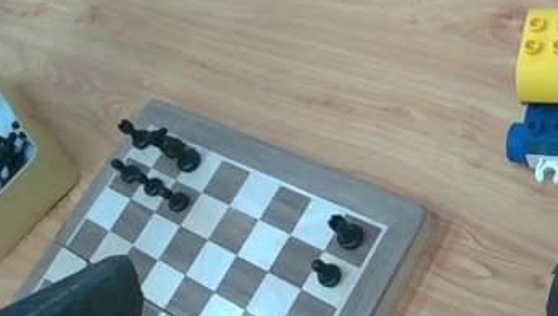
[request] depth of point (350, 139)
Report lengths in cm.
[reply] 53.1 centimetres.
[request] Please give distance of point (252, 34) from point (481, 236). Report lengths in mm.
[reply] 299 millimetres.
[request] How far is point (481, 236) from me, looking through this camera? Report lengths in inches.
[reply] 17.4 inches.
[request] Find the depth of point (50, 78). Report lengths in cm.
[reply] 75.3 centimetres.
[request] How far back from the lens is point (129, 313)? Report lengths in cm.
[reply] 14.6 centimetres.
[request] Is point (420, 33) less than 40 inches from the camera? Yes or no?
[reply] Yes.
